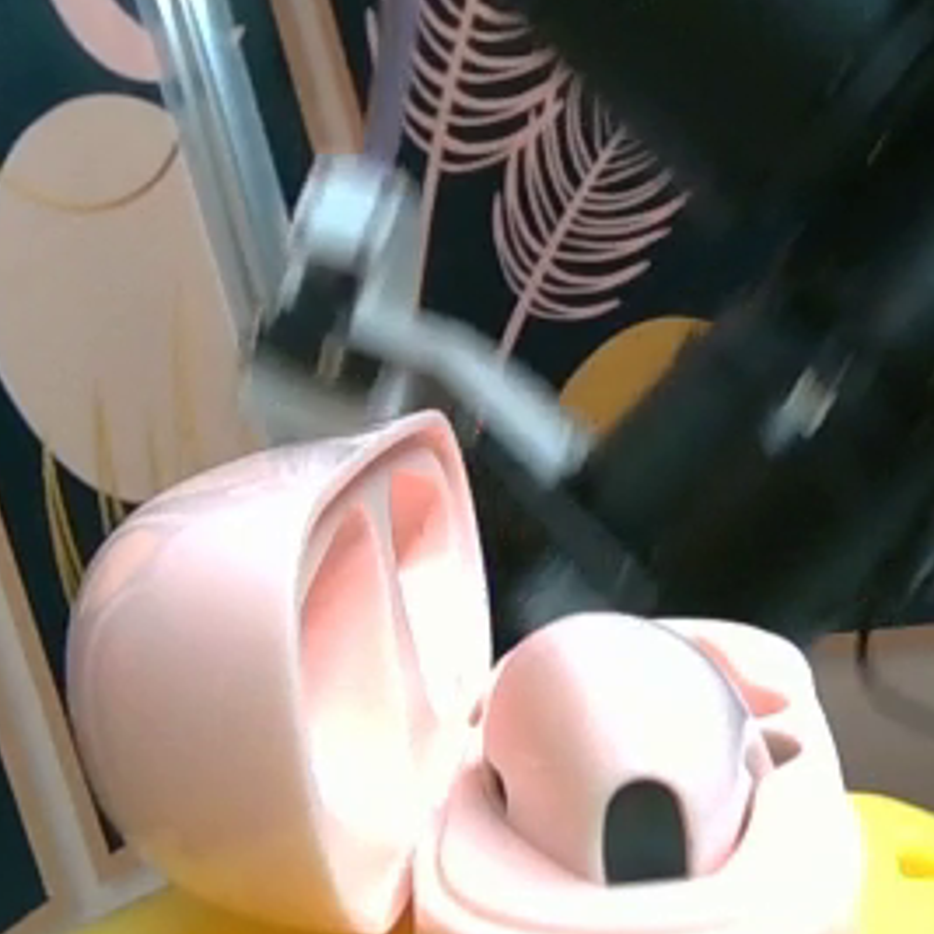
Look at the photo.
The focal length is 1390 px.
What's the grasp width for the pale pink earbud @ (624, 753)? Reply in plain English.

14 millimeters, roughly.

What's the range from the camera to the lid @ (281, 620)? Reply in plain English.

Looks like 63 millimeters.

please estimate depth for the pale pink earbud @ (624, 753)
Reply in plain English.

It's 63 millimeters away.

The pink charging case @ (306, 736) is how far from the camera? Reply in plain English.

I'd estimate 63 millimeters.

